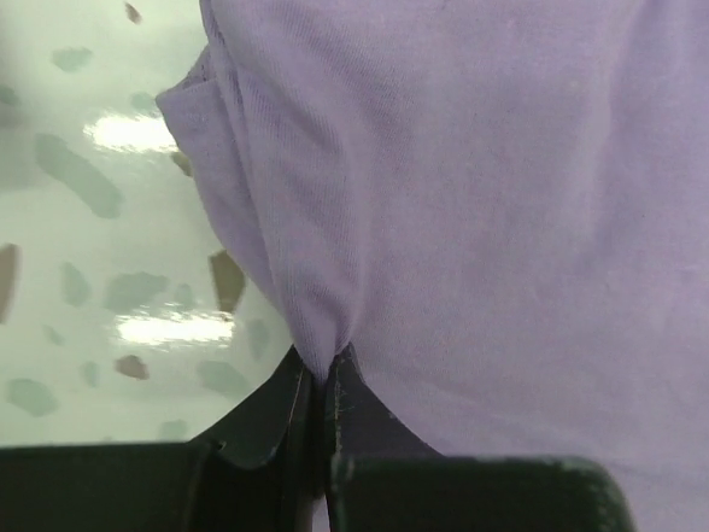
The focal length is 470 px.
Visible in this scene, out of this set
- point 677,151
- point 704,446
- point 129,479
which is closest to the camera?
point 129,479

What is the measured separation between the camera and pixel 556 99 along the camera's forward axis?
145 millimetres

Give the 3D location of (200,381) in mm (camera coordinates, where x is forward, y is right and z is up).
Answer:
(166, -55, -41)

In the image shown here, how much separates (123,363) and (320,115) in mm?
108

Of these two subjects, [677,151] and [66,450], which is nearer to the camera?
[66,450]

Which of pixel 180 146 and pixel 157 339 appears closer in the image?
pixel 180 146

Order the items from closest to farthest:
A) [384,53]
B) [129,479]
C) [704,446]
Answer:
[129,479] < [384,53] < [704,446]

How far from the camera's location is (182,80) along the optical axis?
0.141m

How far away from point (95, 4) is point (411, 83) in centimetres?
9.6

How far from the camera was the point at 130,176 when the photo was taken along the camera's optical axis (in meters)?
0.148

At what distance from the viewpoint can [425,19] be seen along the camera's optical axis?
135 millimetres

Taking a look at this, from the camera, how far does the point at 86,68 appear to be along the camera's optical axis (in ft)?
0.459

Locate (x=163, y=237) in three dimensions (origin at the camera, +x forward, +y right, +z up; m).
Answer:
(0.153, -0.063, 0.009)

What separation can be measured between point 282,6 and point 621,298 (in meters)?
0.144

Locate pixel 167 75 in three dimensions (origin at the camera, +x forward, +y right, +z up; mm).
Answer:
(143, -57, 58)

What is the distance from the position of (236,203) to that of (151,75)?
0.048 meters

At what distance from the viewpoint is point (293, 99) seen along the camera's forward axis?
0.130 meters

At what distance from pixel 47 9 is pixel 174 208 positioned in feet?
0.217

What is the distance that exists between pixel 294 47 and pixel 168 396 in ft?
0.405

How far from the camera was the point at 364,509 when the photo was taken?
0.031 metres

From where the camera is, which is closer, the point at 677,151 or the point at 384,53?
the point at 384,53

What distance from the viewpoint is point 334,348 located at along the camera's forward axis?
0.133 meters

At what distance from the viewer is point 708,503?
0.186 metres
